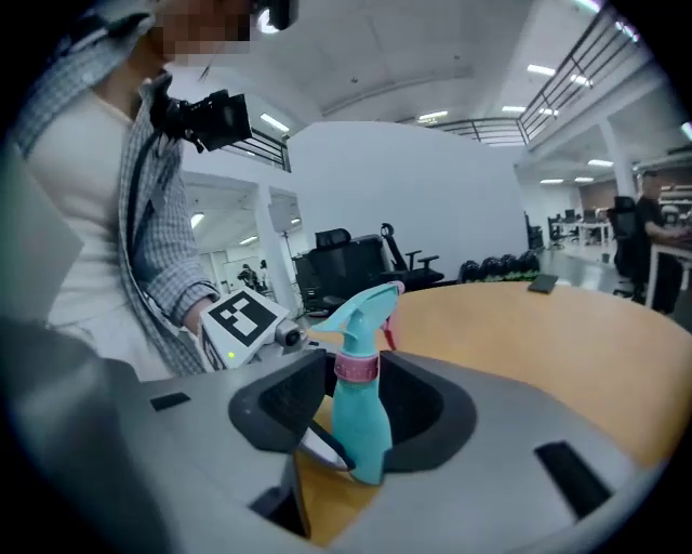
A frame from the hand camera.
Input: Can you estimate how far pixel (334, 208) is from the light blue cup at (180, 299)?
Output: not found
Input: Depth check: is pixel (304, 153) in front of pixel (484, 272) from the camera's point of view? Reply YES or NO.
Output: NO
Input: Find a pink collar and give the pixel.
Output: (357, 368)
